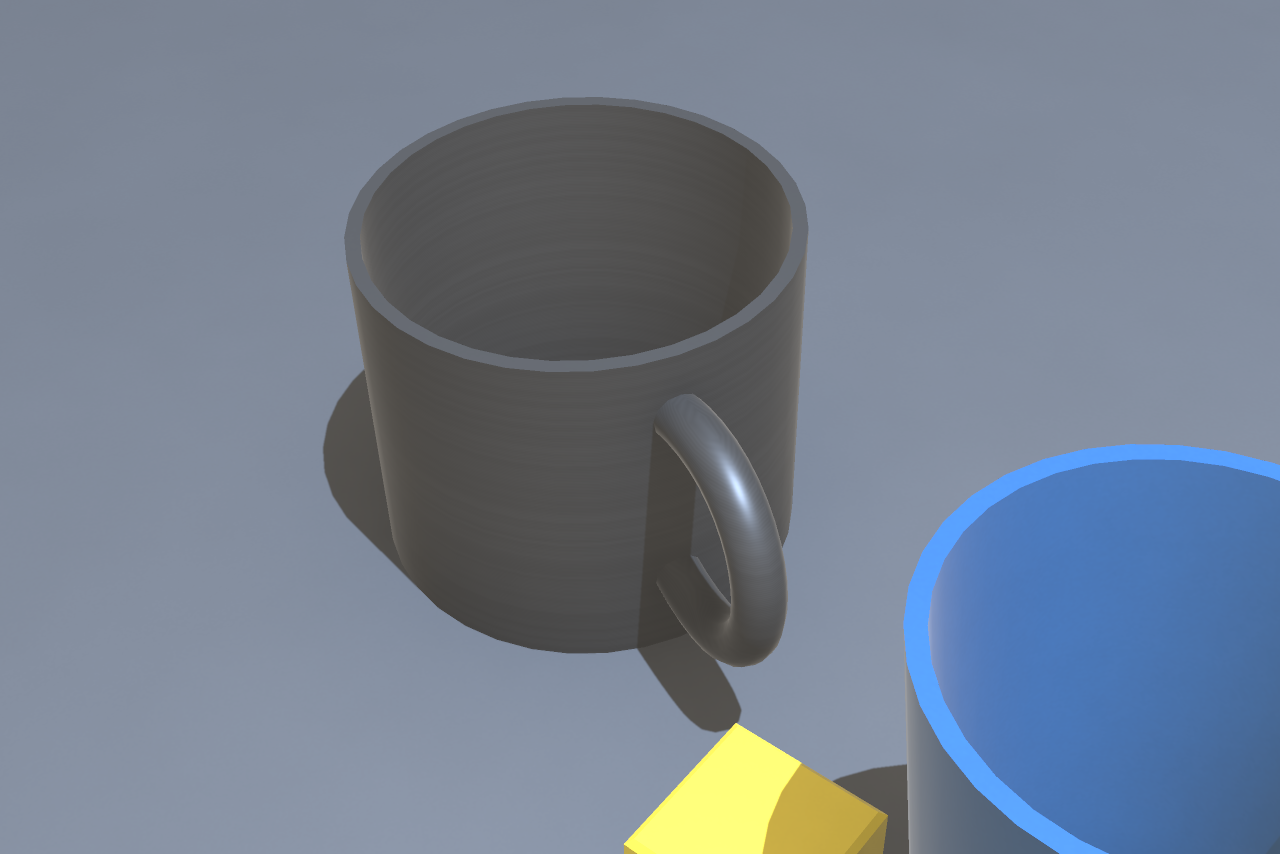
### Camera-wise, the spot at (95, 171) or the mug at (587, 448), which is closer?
mug at (587, 448)

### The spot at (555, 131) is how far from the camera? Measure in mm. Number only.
365

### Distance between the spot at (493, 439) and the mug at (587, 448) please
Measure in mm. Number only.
17

